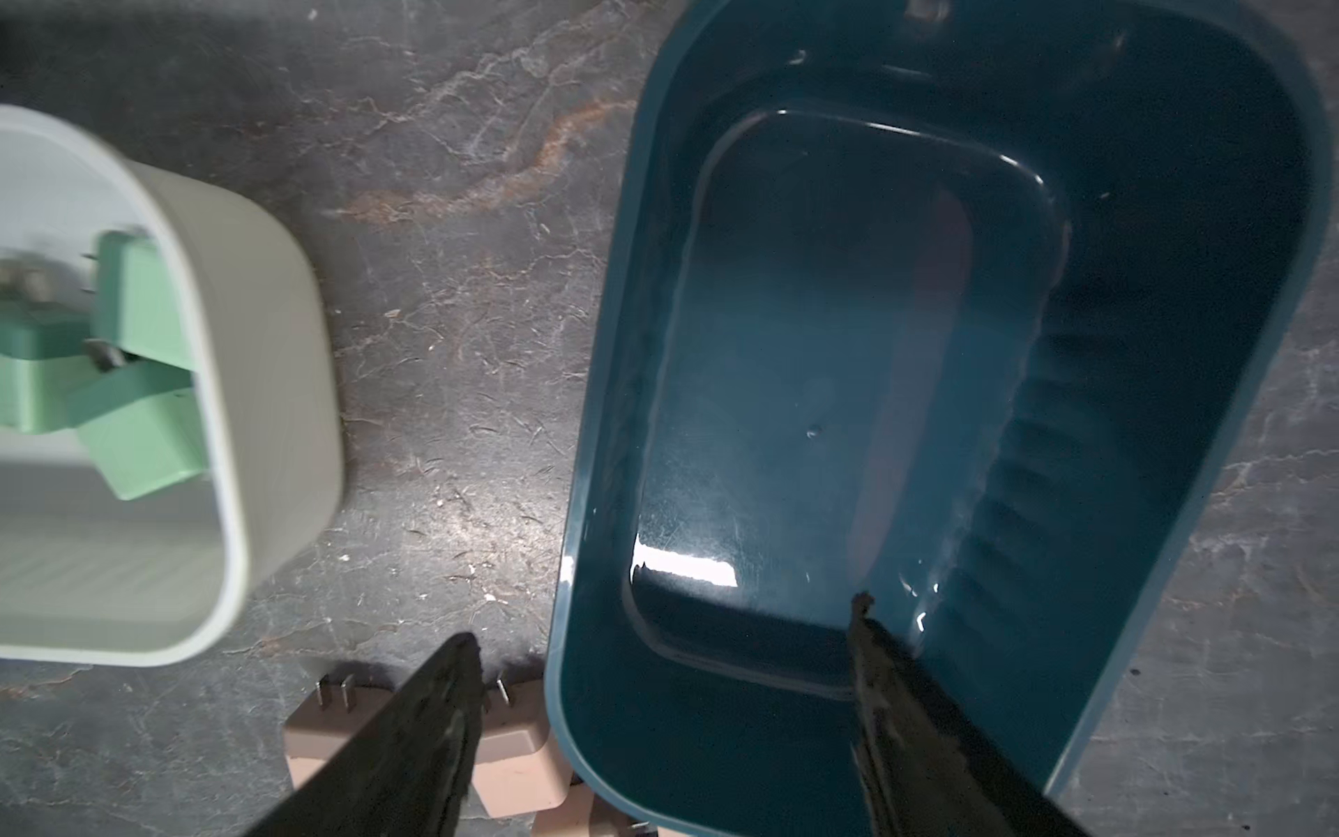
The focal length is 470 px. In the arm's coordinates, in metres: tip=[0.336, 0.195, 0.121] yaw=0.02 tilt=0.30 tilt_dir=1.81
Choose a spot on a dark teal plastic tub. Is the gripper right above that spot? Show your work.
Dark teal plastic tub: at (969, 231)
Spot straight below the gripper: (679, 488)
Offset right in the image ≈ 0.107 m
Offset up in the image ≈ 0.098 m
Image right, in the arm's axes = (cos(yaw), sin(yaw)) = (cos(0.02), sin(0.02)) = (1.000, 0.020)
Image up, in the arm's axes = (-sin(yaw), cos(yaw)) = (-0.020, 1.000)
Move = offset right * image right + offset up * image up = 0.107 * (1.000, 0.020) + 0.098 * (-0.020, 1.000) = (0.105, 0.100) m
Target = tip + move = (0.336, 0.195) + (0.105, 0.100) = (0.441, 0.295) m
Length of the move = sqrt(0.105^2 + 0.100^2) = 0.145 m
Lined up (within 0.02 m)? 0.145 >= 0.02, so no
